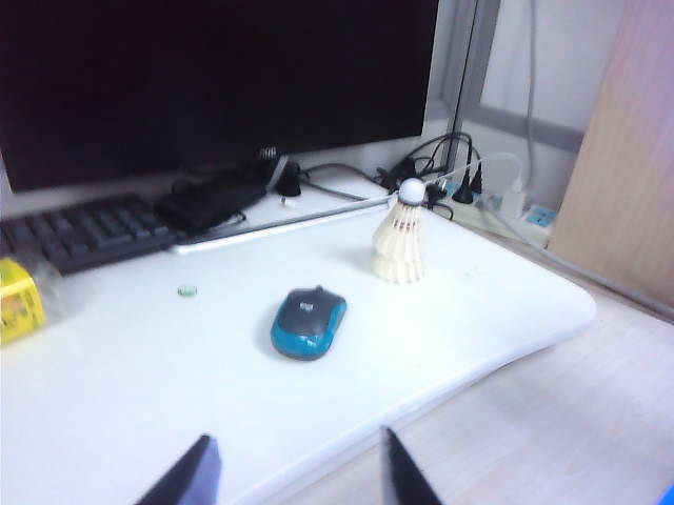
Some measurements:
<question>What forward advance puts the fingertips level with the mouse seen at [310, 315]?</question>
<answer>About 10.4 inches</answer>
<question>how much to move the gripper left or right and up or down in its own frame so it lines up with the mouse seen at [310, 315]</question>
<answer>Left by 0.9 inches and down by 6.4 inches</answer>
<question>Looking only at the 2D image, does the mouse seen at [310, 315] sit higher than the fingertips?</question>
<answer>Yes</answer>
